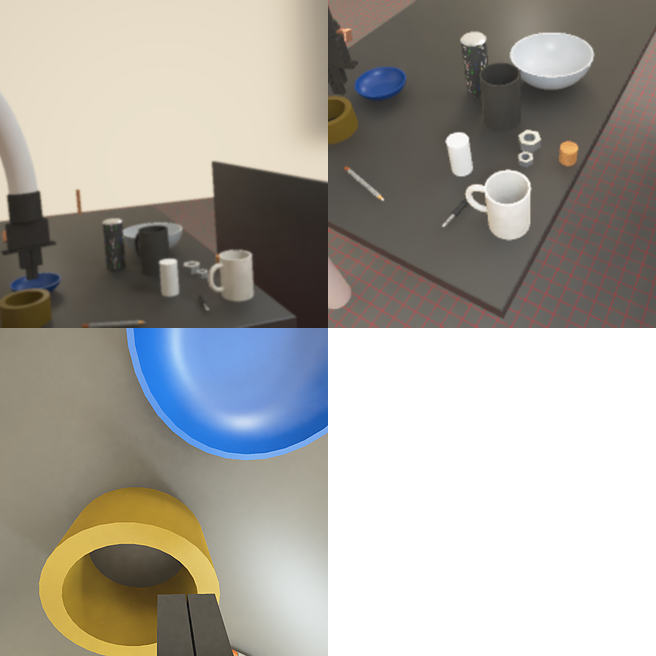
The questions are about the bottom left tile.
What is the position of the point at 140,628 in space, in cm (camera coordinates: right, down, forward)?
(-1.6, 9.2, 15.3)

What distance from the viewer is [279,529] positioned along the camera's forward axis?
0.167m

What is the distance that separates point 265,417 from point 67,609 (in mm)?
158

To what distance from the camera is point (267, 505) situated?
160 millimetres

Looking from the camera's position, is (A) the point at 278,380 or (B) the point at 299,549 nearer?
(A) the point at 278,380

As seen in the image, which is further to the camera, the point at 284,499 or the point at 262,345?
the point at 284,499

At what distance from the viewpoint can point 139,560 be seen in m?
0.176

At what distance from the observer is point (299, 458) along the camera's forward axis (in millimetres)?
147

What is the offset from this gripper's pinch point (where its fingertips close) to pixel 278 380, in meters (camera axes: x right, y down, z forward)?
(0.055, -0.108, 0.032)

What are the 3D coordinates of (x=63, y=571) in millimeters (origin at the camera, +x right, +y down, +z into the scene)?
(-53, 42, 119)

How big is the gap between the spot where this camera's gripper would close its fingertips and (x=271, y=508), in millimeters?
101

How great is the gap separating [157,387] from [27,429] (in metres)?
0.086

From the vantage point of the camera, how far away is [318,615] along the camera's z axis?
201mm

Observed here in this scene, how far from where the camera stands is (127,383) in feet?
0.426

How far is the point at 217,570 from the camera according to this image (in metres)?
0.180

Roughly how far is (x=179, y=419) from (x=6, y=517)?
0.139 m

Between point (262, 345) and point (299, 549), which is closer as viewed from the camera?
point (262, 345)

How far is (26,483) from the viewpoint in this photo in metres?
0.152

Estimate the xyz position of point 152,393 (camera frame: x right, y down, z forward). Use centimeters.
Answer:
(-0.6, -4.5, 10.4)

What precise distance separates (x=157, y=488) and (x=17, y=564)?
0.125 metres

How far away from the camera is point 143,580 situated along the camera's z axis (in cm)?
18.3

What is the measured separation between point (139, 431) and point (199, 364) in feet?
0.164
